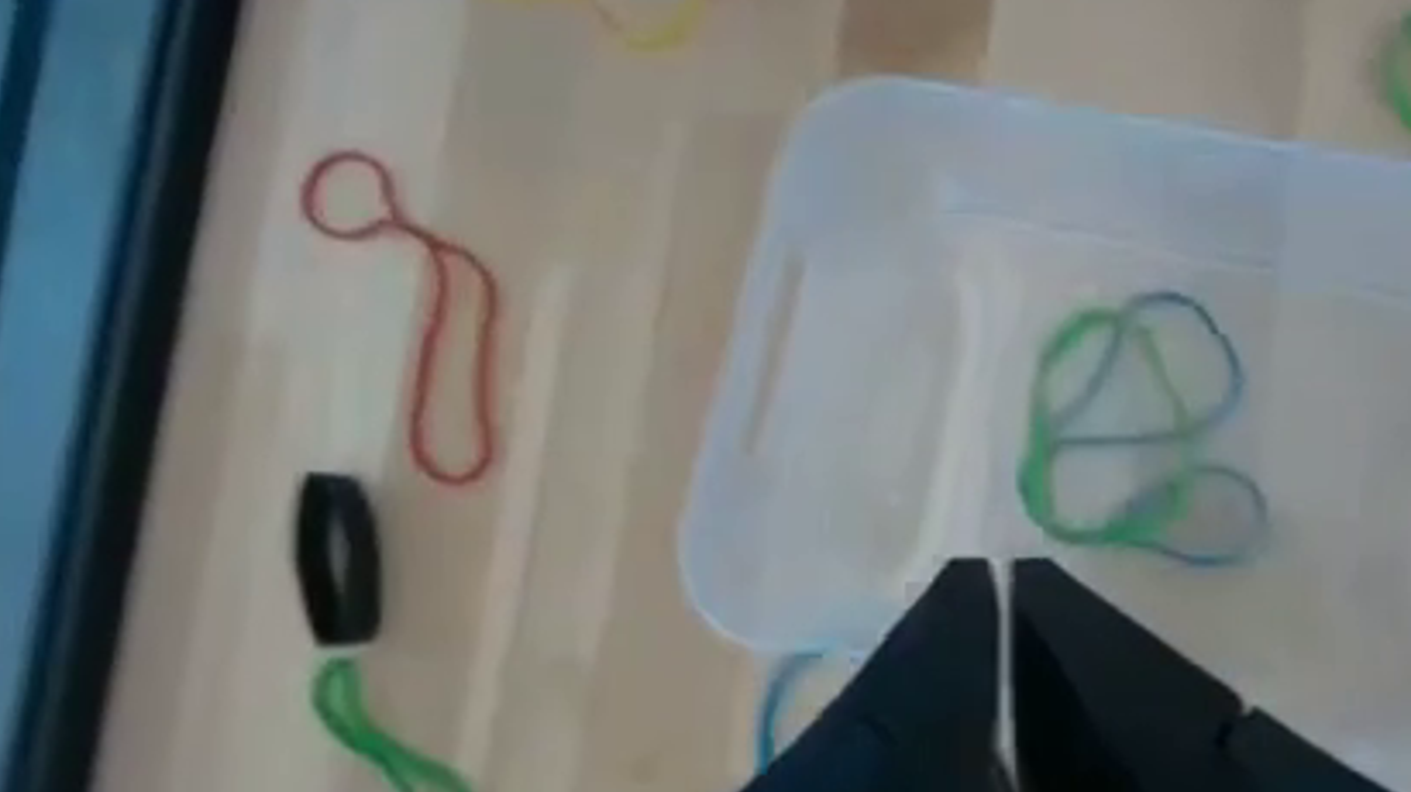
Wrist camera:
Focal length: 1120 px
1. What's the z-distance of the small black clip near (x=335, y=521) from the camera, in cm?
The small black clip near (x=335, y=521) sits about 37 centimetres away.
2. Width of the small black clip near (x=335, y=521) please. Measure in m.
Something like 0.03 metres.
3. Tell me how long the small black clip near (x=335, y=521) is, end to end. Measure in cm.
It's 6 centimetres long.
